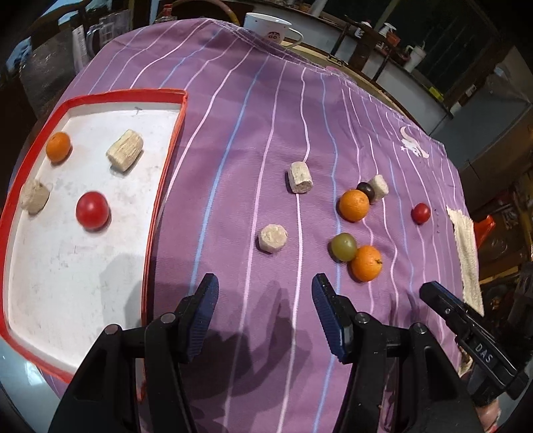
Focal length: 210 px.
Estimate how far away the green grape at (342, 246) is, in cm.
19.6
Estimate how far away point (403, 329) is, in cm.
6.1
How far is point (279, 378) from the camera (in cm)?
13.3
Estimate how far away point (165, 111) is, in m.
0.20
